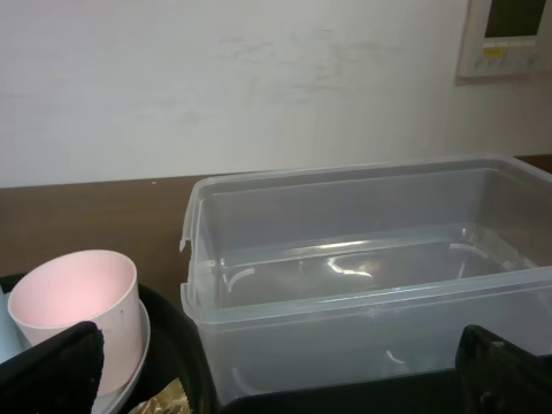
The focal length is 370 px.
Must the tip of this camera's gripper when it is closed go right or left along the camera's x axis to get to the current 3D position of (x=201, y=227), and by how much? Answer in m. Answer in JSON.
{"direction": "left", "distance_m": 0.060}

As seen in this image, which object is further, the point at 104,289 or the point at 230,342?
the point at 104,289

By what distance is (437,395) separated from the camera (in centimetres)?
23.7

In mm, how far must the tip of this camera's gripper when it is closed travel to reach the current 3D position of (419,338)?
178

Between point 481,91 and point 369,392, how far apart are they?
554 mm

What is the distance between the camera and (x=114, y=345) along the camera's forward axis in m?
0.248

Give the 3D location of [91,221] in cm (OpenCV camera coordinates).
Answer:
(-25.1, 2.0, 50.8)

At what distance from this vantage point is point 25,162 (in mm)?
597

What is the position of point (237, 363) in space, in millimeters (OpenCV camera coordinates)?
(-23, 95, 227)

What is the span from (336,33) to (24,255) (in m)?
0.507

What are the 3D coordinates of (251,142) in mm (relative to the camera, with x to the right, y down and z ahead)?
(-41, -107, 614)

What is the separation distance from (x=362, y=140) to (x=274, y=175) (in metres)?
0.319

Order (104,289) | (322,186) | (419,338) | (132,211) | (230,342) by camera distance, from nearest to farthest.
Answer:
(230,342) → (419,338) → (104,289) → (322,186) → (132,211)

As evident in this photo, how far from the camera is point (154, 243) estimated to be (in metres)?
0.452

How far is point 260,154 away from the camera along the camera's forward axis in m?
0.626

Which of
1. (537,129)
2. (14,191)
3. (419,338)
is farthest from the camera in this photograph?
(537,129)

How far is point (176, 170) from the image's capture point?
62.7 centimetres

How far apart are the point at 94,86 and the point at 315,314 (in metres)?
0.511

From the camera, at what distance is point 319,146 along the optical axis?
62.7cm

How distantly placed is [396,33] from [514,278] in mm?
447

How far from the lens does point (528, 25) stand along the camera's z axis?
54.9 centimetres

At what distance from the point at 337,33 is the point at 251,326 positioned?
0.477 m

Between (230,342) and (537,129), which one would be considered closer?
(230,342)

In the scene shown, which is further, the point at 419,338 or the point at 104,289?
the point at 104,289

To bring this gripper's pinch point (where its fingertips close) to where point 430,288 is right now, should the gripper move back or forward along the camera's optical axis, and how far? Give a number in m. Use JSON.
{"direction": "forward", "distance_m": 0.119}

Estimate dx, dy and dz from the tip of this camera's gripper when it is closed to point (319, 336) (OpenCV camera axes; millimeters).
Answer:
(26, 42, 127)

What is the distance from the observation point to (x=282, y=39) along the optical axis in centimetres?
54.2
